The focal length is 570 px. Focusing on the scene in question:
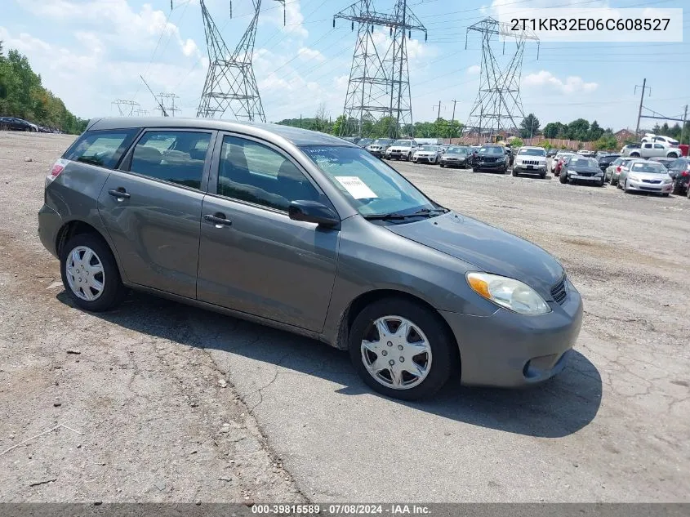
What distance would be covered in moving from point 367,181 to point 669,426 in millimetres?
2678

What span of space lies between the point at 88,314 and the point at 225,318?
120 centimetres

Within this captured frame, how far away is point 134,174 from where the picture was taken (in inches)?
191

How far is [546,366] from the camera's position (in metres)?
3.65

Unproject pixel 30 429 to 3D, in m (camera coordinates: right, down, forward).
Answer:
(-1.78, 0.97, 3.24)

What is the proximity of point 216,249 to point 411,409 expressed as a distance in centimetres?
186

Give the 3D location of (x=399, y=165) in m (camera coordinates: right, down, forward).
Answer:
(3.52, -5.98, 36.69)

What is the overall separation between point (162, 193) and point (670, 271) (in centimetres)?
727

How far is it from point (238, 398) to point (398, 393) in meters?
1.05

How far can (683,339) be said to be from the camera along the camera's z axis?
5.31 m

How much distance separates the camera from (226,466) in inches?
117

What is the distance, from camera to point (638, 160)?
82.0 ft

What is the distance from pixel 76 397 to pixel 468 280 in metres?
2.58

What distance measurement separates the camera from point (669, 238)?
11680 mm

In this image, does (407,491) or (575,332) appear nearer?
(407,491)

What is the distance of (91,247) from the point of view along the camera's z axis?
16.3 ft

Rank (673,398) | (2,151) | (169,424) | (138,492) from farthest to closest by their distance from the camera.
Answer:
(2,151)
(673,398)
(169,424)
(138,492)

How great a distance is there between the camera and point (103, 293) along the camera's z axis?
4.97 m

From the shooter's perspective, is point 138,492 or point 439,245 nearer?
point 138,492

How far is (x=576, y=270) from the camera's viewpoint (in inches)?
308

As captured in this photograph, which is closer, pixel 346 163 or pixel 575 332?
pixel 575 332

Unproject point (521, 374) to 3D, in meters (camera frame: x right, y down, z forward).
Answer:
(1.10, 0.72, 3.55)

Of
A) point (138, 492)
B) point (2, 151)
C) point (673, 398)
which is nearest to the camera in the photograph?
point (138, 492)
